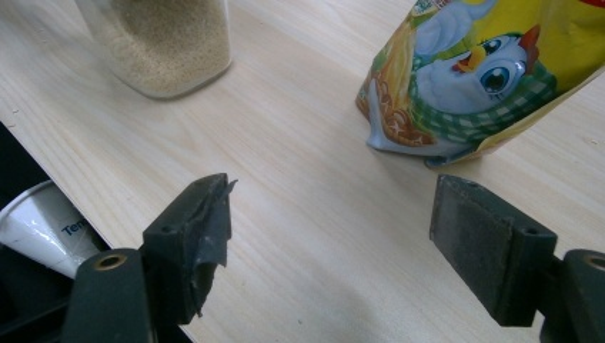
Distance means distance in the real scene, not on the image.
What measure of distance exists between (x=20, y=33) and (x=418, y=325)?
32.5cm

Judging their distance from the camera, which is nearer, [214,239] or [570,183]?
[214,239]

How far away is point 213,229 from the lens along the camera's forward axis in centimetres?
8.2

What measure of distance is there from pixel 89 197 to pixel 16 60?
0.136 m

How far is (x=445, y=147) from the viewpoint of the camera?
14.8 cm

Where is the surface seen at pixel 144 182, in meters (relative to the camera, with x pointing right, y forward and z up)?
(-0.084, 0.165, -0.006)

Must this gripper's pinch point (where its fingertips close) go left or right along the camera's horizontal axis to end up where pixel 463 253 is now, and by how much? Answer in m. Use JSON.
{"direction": "right", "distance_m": 0.035}

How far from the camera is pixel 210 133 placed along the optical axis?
0.188 meters

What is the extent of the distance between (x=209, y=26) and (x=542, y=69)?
172 mm

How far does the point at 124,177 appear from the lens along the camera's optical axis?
0.543 ft

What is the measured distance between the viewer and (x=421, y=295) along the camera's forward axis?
144 millimetres

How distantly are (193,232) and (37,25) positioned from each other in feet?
0.905

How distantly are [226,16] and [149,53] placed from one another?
5.5 centimetres

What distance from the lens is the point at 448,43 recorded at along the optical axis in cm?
12.8

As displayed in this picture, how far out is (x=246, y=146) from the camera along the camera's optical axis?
7.26 inches

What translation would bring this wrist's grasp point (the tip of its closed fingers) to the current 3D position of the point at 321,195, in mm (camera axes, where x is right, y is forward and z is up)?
(2, 58, -6)

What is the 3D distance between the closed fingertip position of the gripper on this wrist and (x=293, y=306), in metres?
0.059

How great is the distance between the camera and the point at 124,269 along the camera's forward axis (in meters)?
0.060

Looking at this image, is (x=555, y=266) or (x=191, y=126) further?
(x=191, y=126)

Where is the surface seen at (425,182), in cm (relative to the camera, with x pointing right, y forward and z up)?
(7.2, 18.1, -0.6)

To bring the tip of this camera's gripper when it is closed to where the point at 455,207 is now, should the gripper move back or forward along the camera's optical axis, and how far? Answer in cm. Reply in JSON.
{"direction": "back", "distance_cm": 2.5}

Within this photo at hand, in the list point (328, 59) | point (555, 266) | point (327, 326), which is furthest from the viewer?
point (328, 59)

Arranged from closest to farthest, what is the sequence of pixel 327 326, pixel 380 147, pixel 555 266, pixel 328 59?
pixel 555 266, pixel 327 326, pixel 380 147, pixel 328 59

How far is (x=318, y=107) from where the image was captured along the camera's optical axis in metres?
0.209

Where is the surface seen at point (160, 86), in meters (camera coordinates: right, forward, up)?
(-0.087, 0.191, 0.052)

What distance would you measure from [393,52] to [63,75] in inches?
8.40
